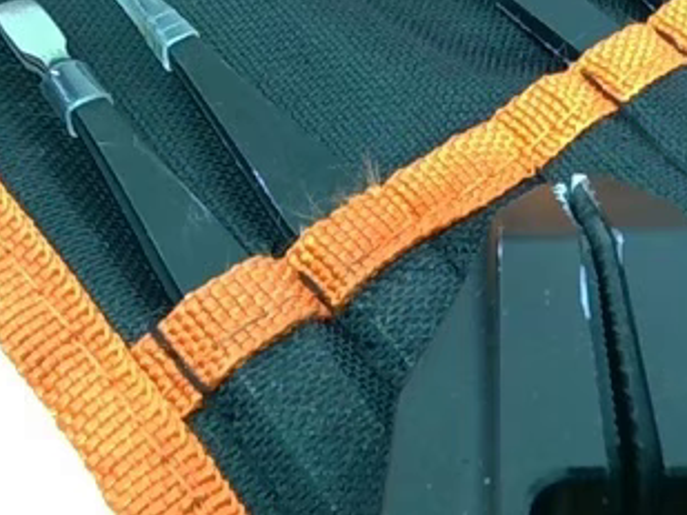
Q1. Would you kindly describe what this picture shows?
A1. Slim black tools with metal tips are held by an orange woven band on a dark fabric pouch, with part of a dark gripper at the lower right.

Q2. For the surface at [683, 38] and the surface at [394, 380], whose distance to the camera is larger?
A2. Farther: the surface at [683, 38]

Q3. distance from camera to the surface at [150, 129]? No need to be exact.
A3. Around 5 inches.

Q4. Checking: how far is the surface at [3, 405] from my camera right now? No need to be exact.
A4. Around 4 inches.

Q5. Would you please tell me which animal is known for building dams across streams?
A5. The beaver

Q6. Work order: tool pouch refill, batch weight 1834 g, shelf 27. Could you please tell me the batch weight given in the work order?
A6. 1834 g

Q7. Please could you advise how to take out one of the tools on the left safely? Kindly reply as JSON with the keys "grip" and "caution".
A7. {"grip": "Hold the dark body of the tool and slide it gently out of its loop", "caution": "Keep the clear cap on the tip and avoid bending it"}

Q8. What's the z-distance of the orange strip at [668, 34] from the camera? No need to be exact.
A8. Estimated at 5 inches.

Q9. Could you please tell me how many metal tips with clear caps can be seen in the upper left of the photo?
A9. Two

